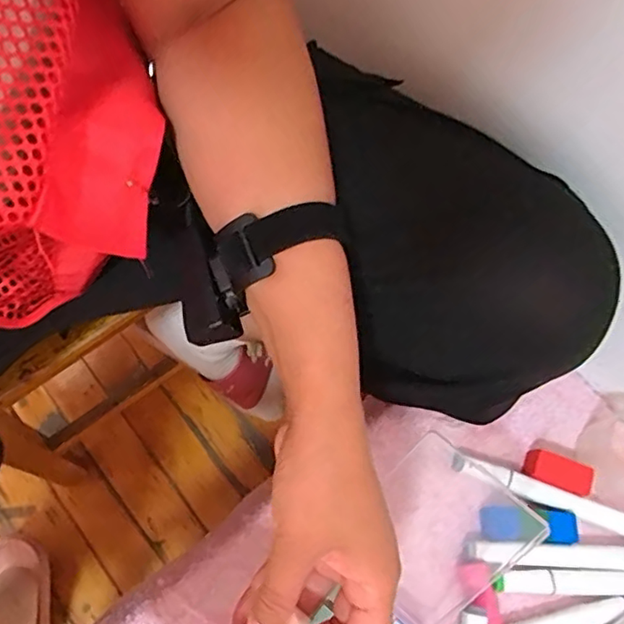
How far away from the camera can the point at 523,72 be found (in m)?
0.369

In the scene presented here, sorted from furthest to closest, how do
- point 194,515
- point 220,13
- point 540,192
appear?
point 194,515, point 540,192, point 220,13

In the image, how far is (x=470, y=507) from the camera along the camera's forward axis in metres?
0.417

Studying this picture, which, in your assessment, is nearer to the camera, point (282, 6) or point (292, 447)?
point (292, 447)

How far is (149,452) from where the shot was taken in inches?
33.83

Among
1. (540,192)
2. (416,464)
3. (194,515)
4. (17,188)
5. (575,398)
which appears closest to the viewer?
(17,188)

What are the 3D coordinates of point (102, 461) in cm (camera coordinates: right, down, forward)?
(-32.1, 23.0, 83.9)

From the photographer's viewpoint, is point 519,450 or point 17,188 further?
point 519,450

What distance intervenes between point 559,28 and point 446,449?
273mm

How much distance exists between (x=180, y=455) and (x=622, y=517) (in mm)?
618

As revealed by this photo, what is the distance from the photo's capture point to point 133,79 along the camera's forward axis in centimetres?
32.9

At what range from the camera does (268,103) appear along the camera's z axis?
1.003ft

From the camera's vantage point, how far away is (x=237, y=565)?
0.378 m

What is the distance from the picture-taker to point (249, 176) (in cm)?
30.6

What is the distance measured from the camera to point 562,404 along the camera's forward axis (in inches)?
18.13

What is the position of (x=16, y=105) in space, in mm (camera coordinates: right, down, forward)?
(-139, -96, 262)

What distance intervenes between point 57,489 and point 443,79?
754 millimetres

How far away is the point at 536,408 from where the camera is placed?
1.493ft

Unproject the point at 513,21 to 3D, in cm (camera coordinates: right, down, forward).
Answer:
(11.3, -16.4, 35.0)

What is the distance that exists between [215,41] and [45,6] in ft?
0.275

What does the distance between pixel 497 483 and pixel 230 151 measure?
11.61 inches

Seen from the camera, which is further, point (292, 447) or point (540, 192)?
point (540, 192)

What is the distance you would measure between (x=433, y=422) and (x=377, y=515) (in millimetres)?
172
